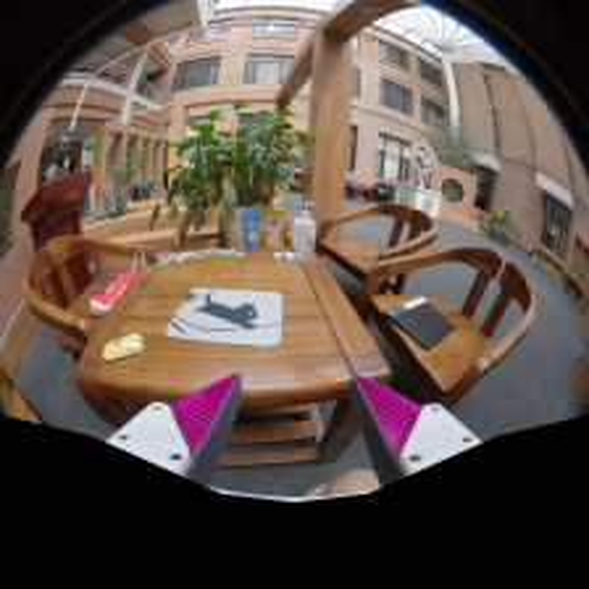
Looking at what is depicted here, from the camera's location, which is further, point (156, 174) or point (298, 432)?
point (156, 174)

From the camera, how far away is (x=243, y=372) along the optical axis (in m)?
0.382

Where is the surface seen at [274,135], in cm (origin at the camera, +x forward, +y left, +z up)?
(106.1, 11.2, 88.6)

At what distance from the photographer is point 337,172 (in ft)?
5.668

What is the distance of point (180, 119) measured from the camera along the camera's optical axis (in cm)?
320.8

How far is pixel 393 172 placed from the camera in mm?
6728

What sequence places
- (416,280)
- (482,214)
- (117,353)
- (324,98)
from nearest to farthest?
1. (117,353)
2. (324,98)
3. (416,280)
4. (482,214)

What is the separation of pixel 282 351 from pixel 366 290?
2.099 feet

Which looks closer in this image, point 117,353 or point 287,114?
point 117,353

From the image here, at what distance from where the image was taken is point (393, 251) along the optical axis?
3.476 ft

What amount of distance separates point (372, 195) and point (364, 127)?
8.111ft

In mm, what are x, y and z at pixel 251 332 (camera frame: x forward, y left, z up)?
(472, 91, -81)

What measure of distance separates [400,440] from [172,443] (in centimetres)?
9.6

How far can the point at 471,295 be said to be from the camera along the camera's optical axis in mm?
892

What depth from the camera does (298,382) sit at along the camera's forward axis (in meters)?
0.372

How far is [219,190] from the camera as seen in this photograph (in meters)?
1.078

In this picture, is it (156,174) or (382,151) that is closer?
(156,174)

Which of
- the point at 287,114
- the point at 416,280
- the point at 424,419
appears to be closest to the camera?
the point at 424,419

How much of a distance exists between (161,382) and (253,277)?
1.390 ft

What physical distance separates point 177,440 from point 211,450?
0.068 ft

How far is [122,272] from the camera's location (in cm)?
172.4

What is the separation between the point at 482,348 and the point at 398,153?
26.862 ft

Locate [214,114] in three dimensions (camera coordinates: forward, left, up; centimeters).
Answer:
(86.9, 42.4, 94.6)
